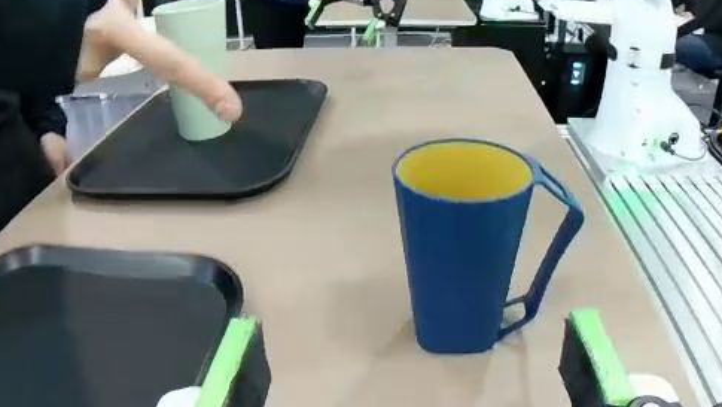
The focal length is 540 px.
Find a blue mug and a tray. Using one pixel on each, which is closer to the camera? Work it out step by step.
Blue mug: pixel (453, 169), depth ≈ 32.4 cm
Tray: pixel (145, 161), depth ≈ 54.8 cm
Comparison: 32.4 < 54.8
Closer to the camera: blue mug
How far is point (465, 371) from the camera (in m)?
0.31
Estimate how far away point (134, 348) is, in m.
0.31
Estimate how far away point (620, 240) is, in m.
0.43
